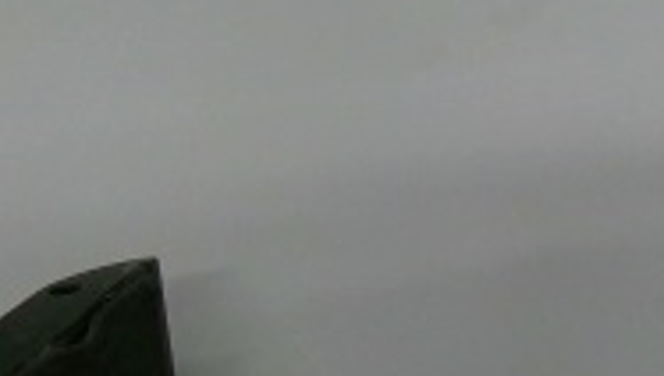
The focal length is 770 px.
So is the spot at pixel (342, 168) further from the camera than 7 centimetres, would you say? Return a boolean.
=> true
For the spot at pixel (55, 79) and the spot at pixel (569, 313), whose distance to the camera is larger? Use a full sentence.
=> Between the spot at pixel (55, 79) and the spot at pixel (569, 313), the greater distance from the camera belongs to the spot at pixel (55, 79).
Judging from the image, how far is the spot at pixel (108, 122) from the spot at pixel (378, 296) (cm)? Round it. Use a full sentence.
=> The Euclidean distance from the spot at pixel (108, 122) to the spot at pixel (378, 296) measures 6 centimetres.
please estimate depth for the spot at pixel (640, 23)
I need it in cm. Round it. Use a full sentence.
=> From the lens, the spot at pixel (640, 23) is about 13 centimetres away.
Which is the closer of the two, the spot at pixel (378, 296) or the spot at pixel (108, 122)? Use a full sentence.
=> In the comparison between the spot at pixel (378, 296) and the spot at pixel (108, 122), the closer to the camera is the spot at pixel (378, 296).
What's the distance from my viewpoint to the spot at pixel (555, 115) (cm)? Round it. Use a full sentence.
=> The spot at pixel (555, 115) is at a depth of 13 centimetres.
